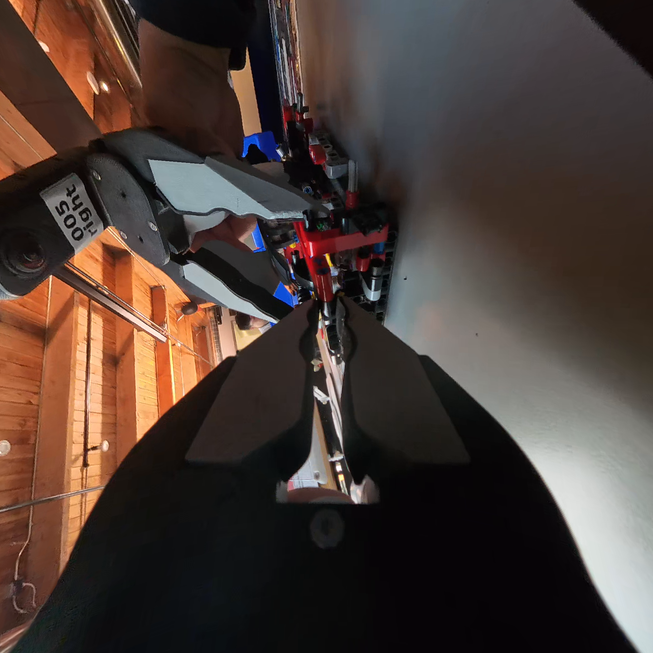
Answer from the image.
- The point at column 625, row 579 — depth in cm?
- 6.6 centimetres
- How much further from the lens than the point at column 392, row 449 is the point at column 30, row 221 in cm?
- 8.7 centimetres
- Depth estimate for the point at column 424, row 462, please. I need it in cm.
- 6.4 centimetres
